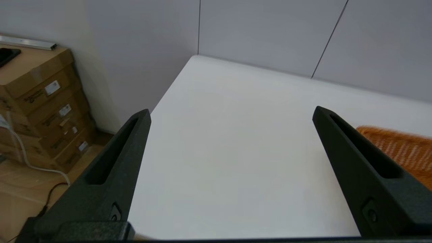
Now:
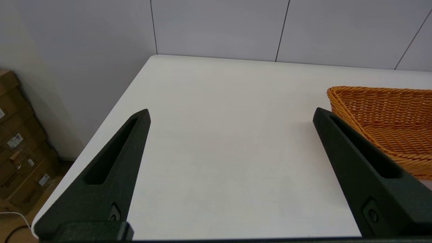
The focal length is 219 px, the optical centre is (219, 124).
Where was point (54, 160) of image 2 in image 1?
[93, 130]
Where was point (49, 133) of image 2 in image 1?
[91, 106]
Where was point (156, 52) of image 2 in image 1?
[197, 52]
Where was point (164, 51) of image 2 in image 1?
[205, 52]
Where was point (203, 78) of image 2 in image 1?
[237, 88]
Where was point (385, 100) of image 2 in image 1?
[415, 146]
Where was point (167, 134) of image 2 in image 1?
[198, 144]
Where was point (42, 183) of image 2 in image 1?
[81, 149]
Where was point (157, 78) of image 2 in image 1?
[195, 82]
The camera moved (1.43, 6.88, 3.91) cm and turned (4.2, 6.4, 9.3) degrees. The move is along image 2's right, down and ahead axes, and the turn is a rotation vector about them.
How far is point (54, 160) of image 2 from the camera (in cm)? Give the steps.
Match in image 1: (93, 130)
Lens distortion: small
Without the rotation = (93, 130) rotated by (-4.2, -6.4, -9.3) degrees = (61, 171)
Disparity in y = 171 - 160 = 11 px
Pixels from centre = 171 - 124 = 47 px
Depth = (focal length * move down - pixels from centre * move ahead) / disparity = (219 * 6.88 - 47 * 3.91) / 11 = (1506.72 - 183.77) / 11 = 1322.95 / 11 = 120.3 cm
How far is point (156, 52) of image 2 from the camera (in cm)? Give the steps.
Match in image 1: (197, 52)
Lens distortion: small
Without the rotation = (197, 52) rotated by (-4.2, -6.4, -9.3) degrees = (163, 75)
Disparity in y = 75 - 52 = 23 px
Pixels from centre = 75 - 124 = -49 px
Depth = (focal length * move down - pixels from centre * move ahead) / disparity = (219 * 6.88 - (-49) * 3.91) / 23 = (1506.72 - (-191.59)) / 23 = 1698.31 / 23 = 73.8 cm
